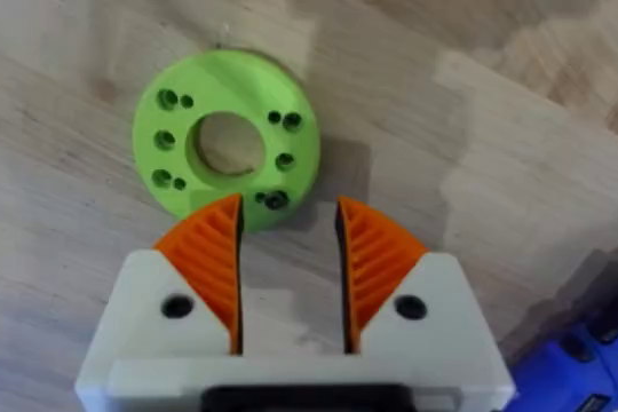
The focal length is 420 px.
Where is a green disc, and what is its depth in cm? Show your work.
Pixel: (223, 80)
Endpoints: (136, 119), (319, 155)
Apparent size = √((319 - 136)² + (155 - 119)²) = 187 px
True size ≈ 8.7 cm
Depth = focal length × true size / apparent size = 420 × 8.7 / 187 = 19.5 cm
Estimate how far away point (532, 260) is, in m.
0.237
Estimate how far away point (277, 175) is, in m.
0.202
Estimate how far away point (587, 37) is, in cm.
19.4
